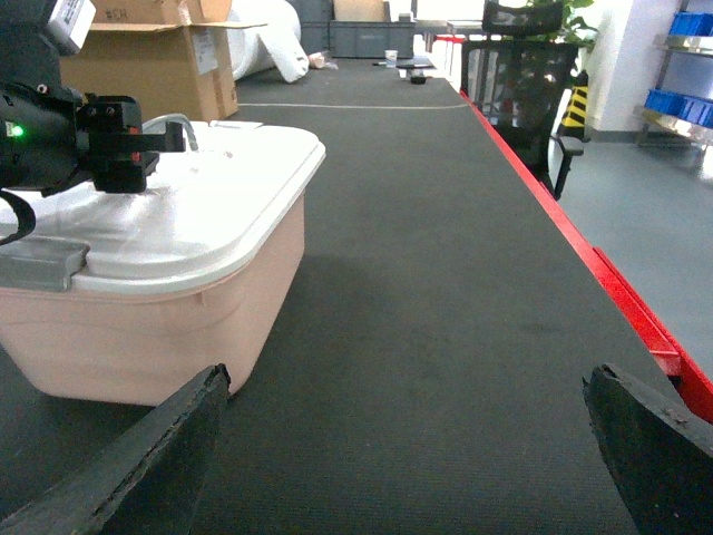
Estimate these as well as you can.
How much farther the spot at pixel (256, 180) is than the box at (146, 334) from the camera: 7 centimetres.
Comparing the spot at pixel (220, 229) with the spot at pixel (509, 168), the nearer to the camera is the spot at pixel (220, 229).
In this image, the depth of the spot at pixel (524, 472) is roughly 33 centimetres.
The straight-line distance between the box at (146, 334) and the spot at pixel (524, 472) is 29 centimetres.
